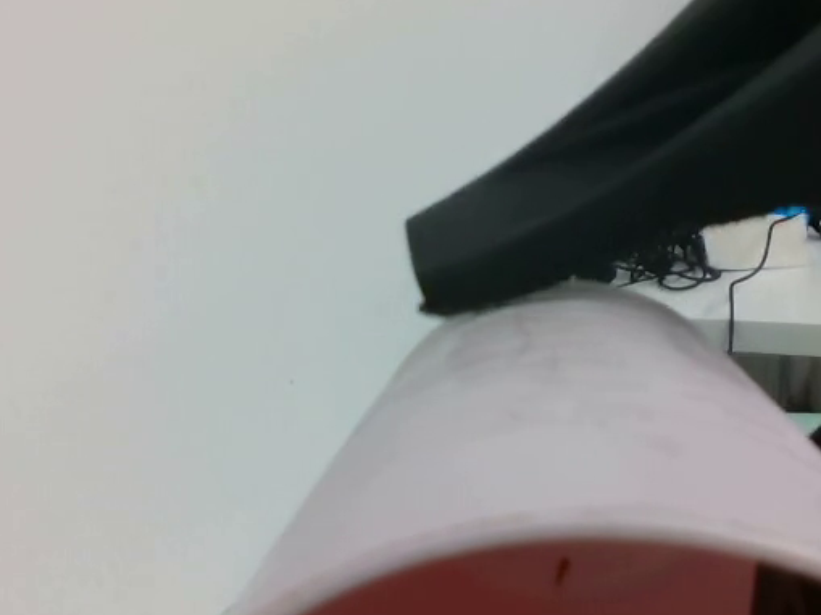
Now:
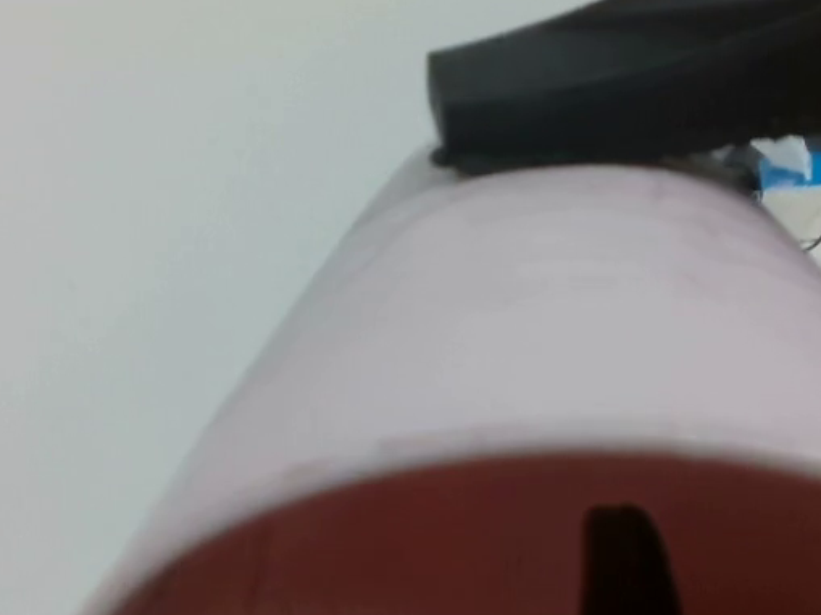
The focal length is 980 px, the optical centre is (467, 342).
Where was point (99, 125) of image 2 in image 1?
[51, 177]
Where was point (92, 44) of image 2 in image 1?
[46, 99]
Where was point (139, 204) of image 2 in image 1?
[91, 253]
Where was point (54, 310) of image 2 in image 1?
[3, 357]
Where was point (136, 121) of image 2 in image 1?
[89, 174]
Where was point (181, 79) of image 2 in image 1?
[135, 134]
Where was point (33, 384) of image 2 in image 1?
out of view
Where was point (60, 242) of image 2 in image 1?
[10, 291]
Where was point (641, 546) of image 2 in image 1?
on the gripper
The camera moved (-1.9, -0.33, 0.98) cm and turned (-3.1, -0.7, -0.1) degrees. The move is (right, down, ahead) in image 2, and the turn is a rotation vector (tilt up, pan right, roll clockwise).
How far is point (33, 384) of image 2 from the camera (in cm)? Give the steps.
Match in image 1: out of view, so can't triangulate
Estimated depth ≈ 41.2 cm
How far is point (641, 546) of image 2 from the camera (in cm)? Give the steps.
Match in image 1: it moves with the camera, so can't triangulate
Estimated depth ≈ 10.5 cm
